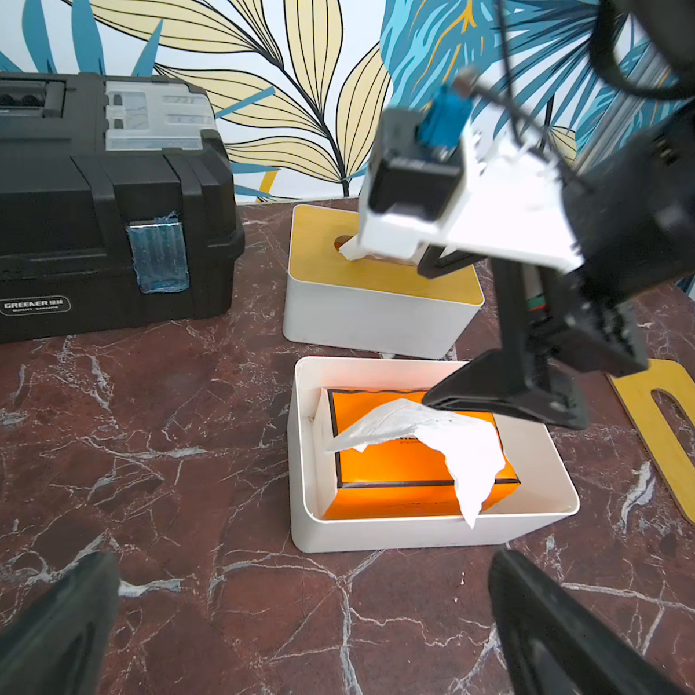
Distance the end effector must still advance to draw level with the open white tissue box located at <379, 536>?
15.1 centimetres.
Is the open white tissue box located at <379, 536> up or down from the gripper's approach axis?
Down.
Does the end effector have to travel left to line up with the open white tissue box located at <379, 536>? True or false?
False.
